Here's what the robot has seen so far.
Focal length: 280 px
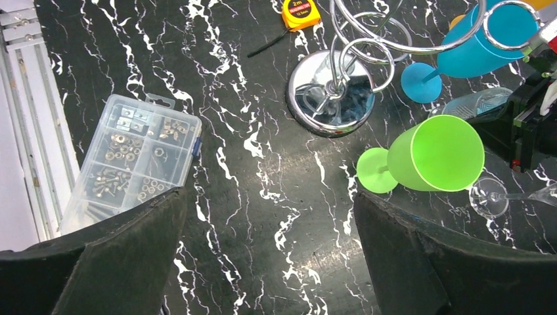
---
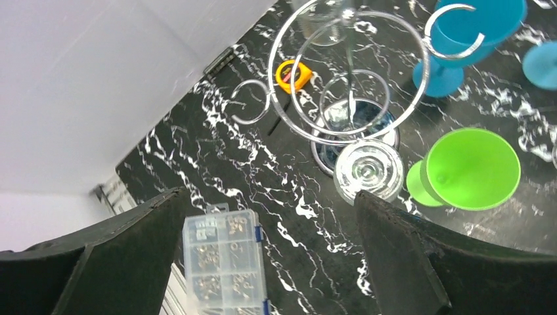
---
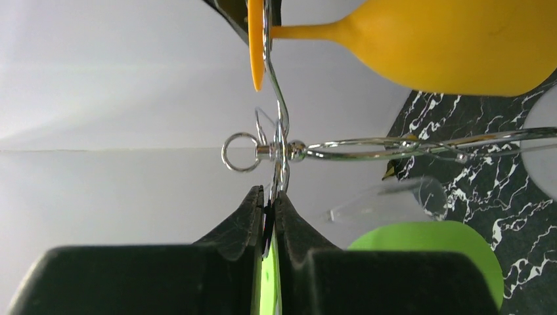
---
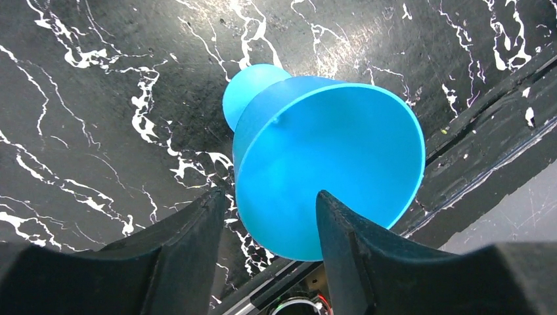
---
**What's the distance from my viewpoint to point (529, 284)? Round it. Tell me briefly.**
Somewhere near 3 cm.

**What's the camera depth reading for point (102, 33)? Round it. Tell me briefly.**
Depth: 22 cm.

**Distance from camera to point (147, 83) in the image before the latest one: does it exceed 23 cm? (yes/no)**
Yes.

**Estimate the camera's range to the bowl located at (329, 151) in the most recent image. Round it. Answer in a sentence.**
It's roughly 17 cm from the lens.

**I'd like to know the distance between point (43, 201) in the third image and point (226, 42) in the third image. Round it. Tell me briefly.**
Close to 49 cm.

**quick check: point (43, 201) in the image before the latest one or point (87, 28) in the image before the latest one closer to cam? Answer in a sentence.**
That's point (87, 28) in the image before the latest one.

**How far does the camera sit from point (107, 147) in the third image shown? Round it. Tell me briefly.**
Around 64 cm.

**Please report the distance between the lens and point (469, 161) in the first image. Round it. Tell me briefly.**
Close to 31 cm.

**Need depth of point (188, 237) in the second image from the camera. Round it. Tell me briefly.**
50 cm.

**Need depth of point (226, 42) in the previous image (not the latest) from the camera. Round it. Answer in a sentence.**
It's roughly 47 cm from the lens.

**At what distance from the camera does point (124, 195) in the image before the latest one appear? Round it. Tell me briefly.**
About 60 cm.

